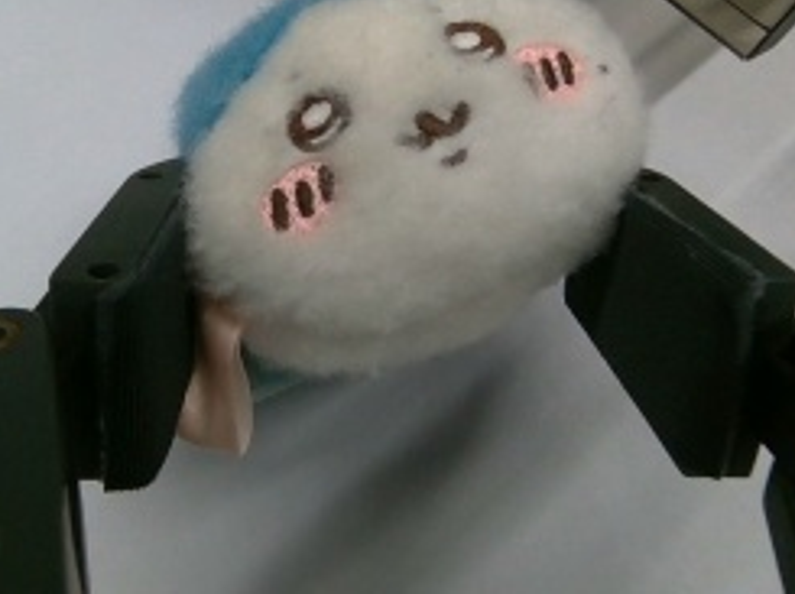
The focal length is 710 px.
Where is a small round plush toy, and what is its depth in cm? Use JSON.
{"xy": [413, 160], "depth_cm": 8.2}
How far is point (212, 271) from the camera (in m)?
0.085
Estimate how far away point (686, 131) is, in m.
0.145
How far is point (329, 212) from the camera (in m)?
0.083
